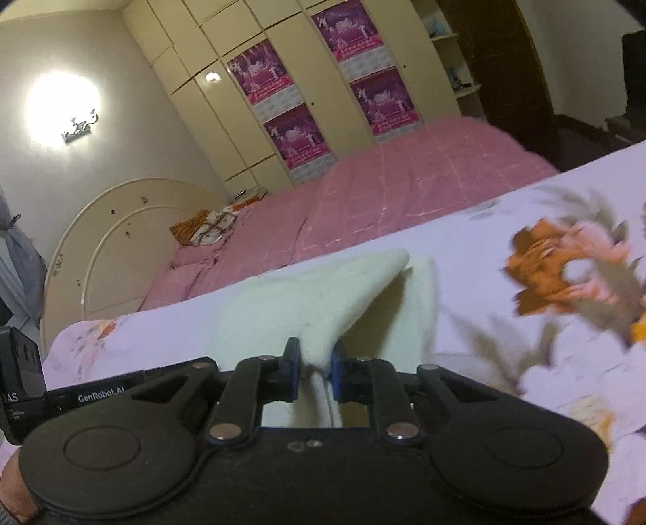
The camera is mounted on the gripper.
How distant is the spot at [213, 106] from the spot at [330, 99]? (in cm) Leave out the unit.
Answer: 90
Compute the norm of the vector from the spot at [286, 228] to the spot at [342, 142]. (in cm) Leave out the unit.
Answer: 114
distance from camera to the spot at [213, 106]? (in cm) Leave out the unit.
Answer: 197
